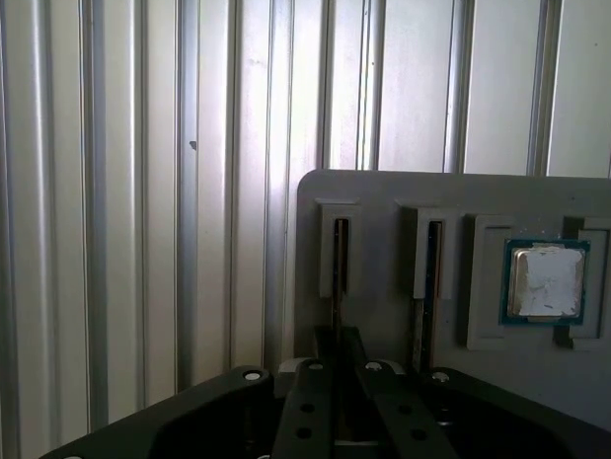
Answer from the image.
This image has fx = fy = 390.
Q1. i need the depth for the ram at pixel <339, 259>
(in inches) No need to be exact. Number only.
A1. 6

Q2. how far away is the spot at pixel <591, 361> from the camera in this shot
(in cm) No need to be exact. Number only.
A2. 18

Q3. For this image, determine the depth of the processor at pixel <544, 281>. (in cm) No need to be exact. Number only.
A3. 16

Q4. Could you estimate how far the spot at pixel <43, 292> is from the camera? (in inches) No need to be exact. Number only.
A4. 7

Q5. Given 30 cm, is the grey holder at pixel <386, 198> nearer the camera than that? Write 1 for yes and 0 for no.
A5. 1

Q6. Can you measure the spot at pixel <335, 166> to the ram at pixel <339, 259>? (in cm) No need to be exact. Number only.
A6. 4

